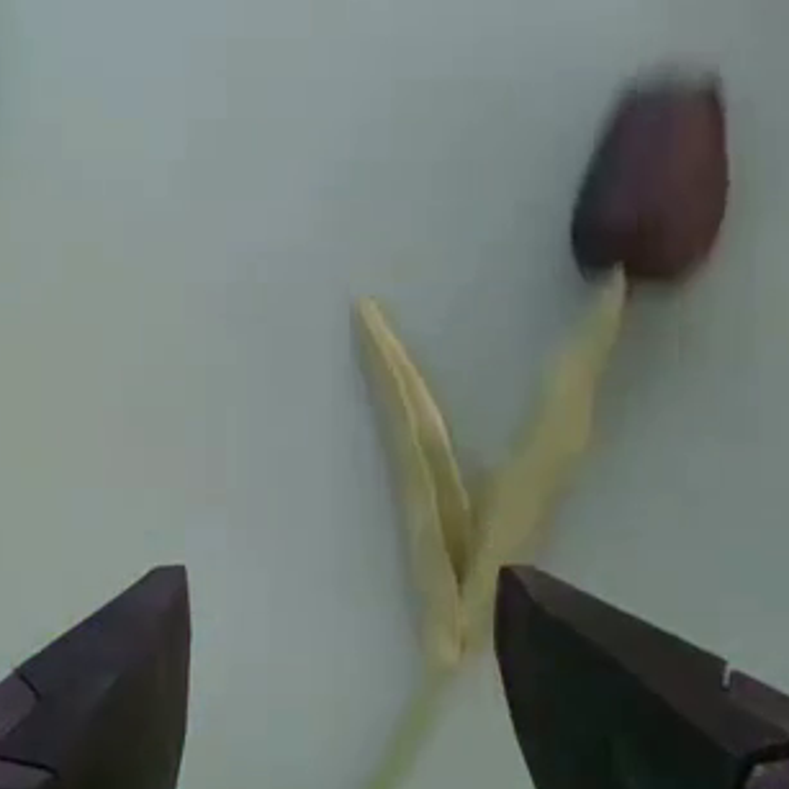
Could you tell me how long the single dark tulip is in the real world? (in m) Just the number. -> 0.044
